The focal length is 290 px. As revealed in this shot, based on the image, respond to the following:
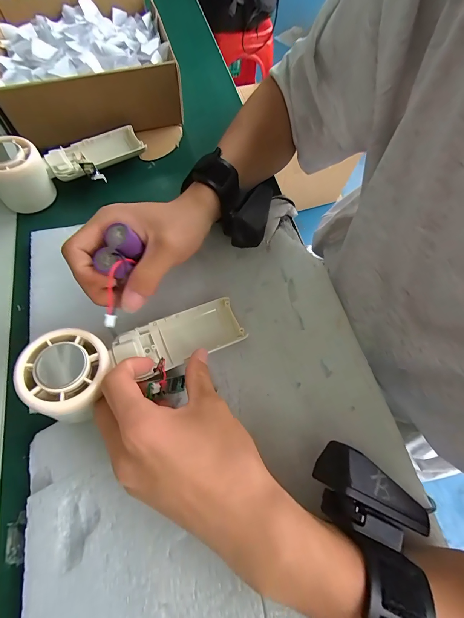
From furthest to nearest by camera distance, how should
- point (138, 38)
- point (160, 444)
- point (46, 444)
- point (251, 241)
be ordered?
point (138, 38) > point (251, 241) > point (46, 444) > point (160, 444)

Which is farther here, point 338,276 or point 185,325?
point 338,276

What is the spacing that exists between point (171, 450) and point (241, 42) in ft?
4.568

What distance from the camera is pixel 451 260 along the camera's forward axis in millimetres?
199

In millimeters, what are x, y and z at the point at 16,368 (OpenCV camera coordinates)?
(-136, 37, 177)

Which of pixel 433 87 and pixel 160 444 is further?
pixel 433 87

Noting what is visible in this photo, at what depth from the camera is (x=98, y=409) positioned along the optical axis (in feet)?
0.616

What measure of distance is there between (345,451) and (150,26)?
524mm

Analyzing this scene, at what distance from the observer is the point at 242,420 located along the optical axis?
23.4 centimetres

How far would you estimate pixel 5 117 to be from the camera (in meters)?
0.302

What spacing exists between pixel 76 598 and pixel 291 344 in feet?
0.747

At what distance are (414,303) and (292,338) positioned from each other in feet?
0.333

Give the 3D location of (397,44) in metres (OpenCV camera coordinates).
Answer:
(0.113, -0.182, 0.199)

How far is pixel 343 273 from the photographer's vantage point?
0.957 feet

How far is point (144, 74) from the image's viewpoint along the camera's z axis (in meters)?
0.304

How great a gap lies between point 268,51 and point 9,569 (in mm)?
1596

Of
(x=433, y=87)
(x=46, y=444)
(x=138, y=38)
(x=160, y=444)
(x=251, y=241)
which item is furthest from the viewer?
(x=138, y=38)

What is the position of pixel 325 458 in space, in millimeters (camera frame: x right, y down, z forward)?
(63, 101, 202)

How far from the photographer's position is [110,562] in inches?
7.55

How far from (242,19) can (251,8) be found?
0.159ft

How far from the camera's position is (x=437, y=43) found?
7.43 inches

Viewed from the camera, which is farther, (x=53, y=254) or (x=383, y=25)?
(x=53, y=254)

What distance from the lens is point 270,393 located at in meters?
0.245
